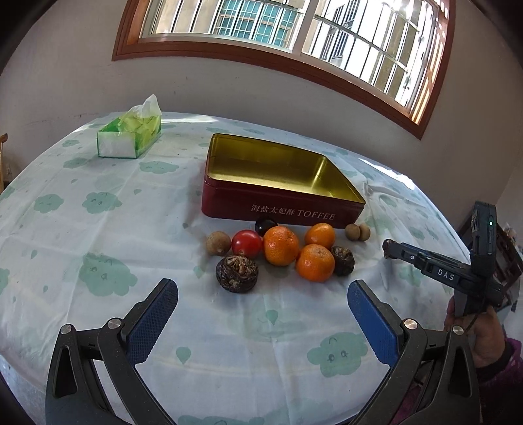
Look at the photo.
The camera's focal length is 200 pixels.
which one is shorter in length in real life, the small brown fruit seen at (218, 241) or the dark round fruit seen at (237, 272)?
The small brown fruit.
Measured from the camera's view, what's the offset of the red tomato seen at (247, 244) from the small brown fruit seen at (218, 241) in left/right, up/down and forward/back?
0.028 metres right, then 0.003 metres down, then 0.004 metres forward.
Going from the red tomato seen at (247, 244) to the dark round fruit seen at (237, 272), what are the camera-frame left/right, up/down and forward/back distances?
0.008 metres left, then 0.021 metres down, then 0.025 metres back.
